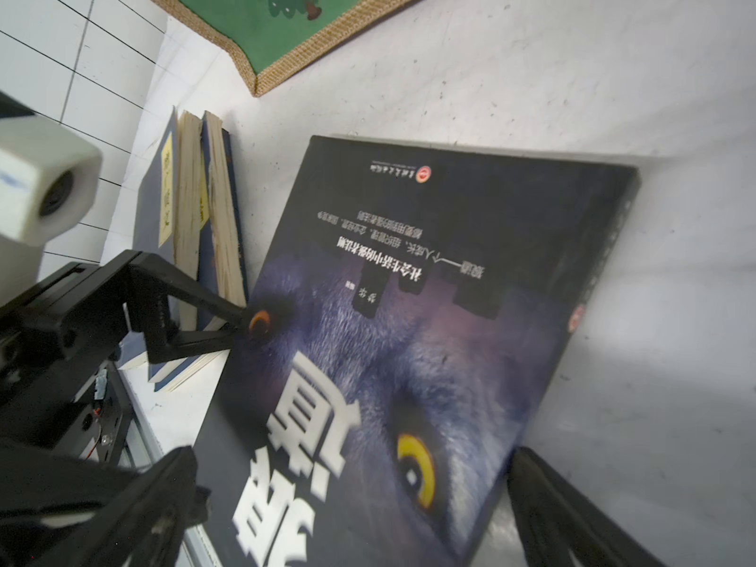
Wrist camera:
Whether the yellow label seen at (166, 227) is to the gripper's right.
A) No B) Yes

A

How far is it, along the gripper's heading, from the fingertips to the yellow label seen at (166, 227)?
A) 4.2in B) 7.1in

B

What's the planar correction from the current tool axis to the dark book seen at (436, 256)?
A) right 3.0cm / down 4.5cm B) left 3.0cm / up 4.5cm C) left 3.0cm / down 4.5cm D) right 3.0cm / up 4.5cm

D

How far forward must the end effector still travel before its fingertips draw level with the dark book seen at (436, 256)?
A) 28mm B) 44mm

B

